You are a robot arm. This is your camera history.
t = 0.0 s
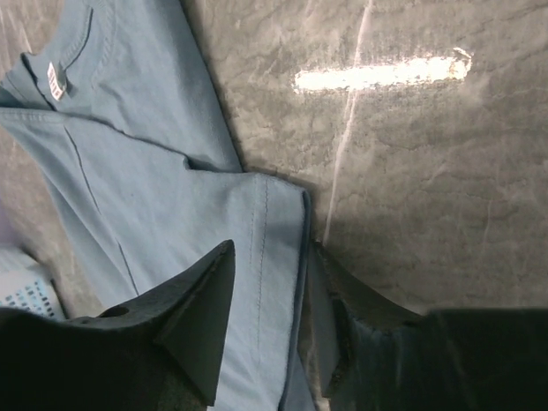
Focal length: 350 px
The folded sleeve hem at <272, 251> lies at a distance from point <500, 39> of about 4in.
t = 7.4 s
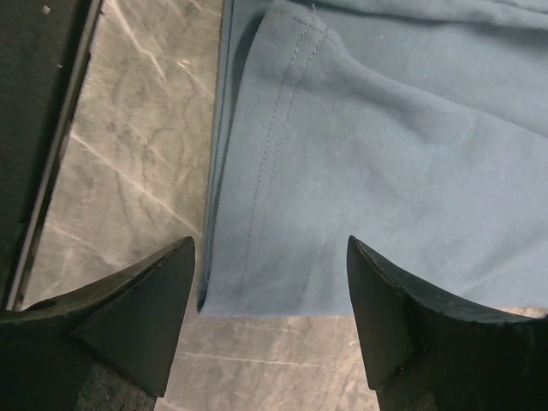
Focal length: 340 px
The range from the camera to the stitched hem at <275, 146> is 6in.
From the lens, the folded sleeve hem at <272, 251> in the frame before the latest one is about 6in away.
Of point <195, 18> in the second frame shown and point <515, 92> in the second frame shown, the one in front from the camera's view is point <195, 18> in the second frame shown.
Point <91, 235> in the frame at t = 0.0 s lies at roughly 12in from the camera.
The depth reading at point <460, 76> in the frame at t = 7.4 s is 7in.
